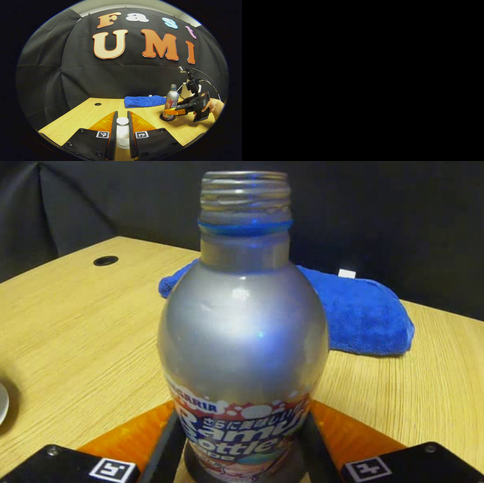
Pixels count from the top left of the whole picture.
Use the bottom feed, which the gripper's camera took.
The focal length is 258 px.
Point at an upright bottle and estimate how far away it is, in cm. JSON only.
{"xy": [243, 334], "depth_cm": 6.9}
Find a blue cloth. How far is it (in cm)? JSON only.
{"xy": [365, 317], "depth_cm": 23.5}
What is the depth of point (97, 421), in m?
0.149
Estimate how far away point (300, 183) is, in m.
0.283
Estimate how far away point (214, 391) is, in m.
0.072
